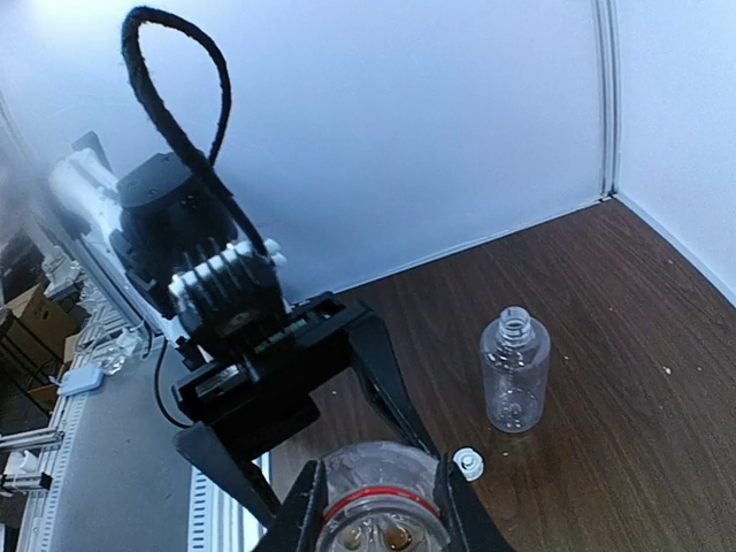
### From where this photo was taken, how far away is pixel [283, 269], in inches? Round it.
The depth is 27 in.

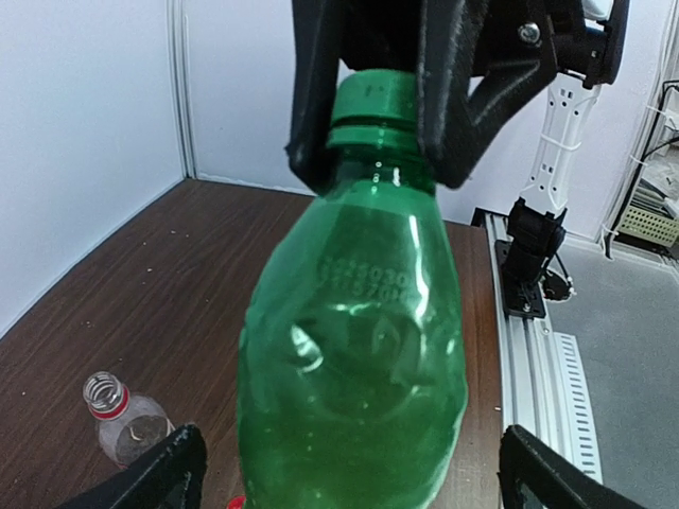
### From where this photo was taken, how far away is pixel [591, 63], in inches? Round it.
The depth is 11 in.

